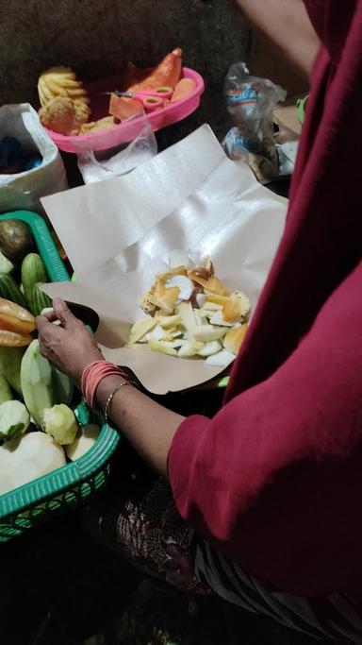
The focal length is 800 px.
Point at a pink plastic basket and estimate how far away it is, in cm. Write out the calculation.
Location: (132, 124)
Endpoints: (53, 139), (202, 92)
Size in pixels = sqrt((202 - 53)^2 + (139 - 92)^2) = 156 px
True size: about 25.8 cm
Depth = focal length * true size / size in pixels = 800 * 25.8 / 156 = 132.3 cm
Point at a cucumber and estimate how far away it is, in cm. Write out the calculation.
Location: (32, 280)
Endpoints: (31, 253), (37, 314)
Size in pixels = sqrt((37 - 31)^2 + (314 - 253)^2) = 61 px
True size: about 9.3 cm
Depth = focal length * true size / size in pixels = 800 * 9.3 / 61 = 122.0 cm
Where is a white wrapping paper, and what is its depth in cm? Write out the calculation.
Location: (157, 228)
Endpoints: (95, 309), (246, 165)
Size in pixels = sqrt((246 - 95)^2 + (309 - 165)^2) = 209 px
True size: about 32.3 cm
Depth = focal length * true size / size in pixels = 800 * 32.3 / 209 = 123.6 cm
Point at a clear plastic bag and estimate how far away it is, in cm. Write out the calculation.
Location: (252, 120)
Endpoints: (243, 62), (260, 179)
Size in pixels = sqrt((260 - 243)^2 + (179 - 62)^2) = 118 px
True size: about 21.1 cm
Depth = focal length * true size / size in pixels = 800 * 21.1 / 118 = 143.1 cm
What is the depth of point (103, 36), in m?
1.384
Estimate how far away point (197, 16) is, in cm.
142.9
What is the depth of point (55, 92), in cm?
131.3
